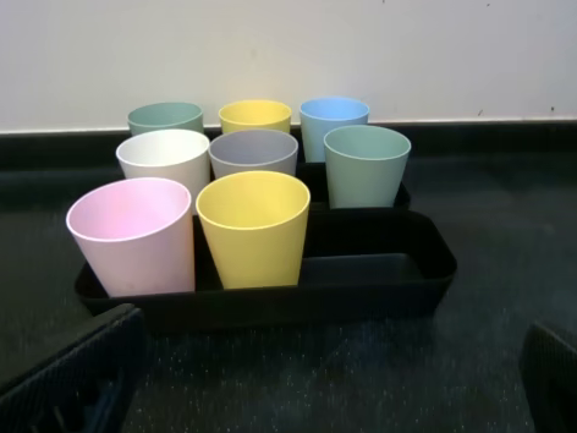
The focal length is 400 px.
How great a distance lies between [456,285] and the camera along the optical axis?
1.022 feet

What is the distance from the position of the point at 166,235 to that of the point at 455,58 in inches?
15.20

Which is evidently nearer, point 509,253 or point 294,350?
point 294,350

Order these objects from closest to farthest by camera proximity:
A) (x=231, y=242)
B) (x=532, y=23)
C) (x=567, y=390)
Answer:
(x=567, y=390) → (x=231, y=242) → (x=532, y=23)

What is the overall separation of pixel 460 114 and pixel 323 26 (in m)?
0.203

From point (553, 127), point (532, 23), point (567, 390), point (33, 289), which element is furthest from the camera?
point (553, 127)

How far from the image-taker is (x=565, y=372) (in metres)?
0.069

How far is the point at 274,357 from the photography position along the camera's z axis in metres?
0.264

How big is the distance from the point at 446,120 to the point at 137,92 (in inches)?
14.61

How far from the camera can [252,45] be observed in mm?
429

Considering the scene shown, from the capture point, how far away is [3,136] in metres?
0.480

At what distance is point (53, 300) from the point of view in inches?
12.54

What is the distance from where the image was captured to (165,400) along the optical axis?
0.241m

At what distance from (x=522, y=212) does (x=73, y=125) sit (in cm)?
51.5

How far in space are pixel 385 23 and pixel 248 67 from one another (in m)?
0.157

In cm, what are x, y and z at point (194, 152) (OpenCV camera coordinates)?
(-8.4, -5.8, 36.4)

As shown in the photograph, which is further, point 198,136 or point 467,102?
point 467,102

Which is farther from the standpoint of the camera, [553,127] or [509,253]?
[553,127]

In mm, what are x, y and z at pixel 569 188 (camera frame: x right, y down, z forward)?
(328, -32, 439)

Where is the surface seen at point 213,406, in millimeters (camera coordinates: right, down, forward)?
(-44, 112, 236)

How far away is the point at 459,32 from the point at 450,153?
5.64 inches

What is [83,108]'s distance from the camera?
469 millimetres

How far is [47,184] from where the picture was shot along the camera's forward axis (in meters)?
0.476
